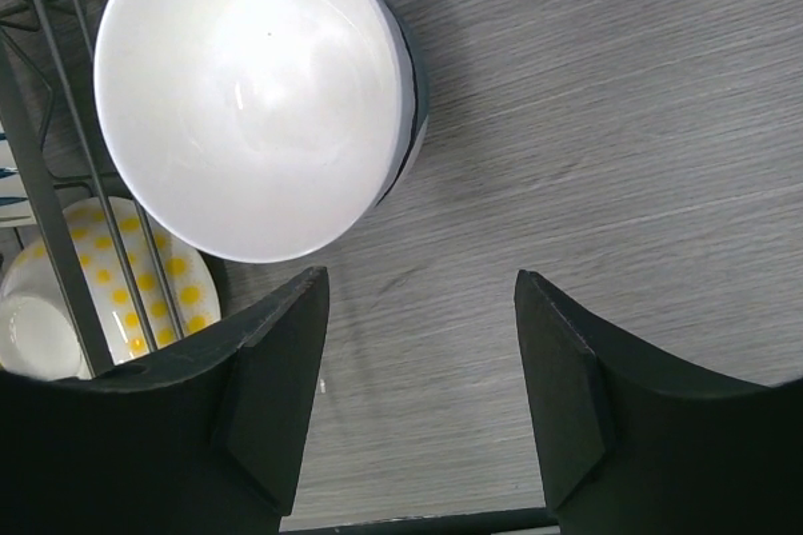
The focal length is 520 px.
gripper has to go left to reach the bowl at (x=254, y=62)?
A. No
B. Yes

B.

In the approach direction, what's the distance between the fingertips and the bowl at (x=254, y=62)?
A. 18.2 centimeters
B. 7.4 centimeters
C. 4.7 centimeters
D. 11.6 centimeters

D.

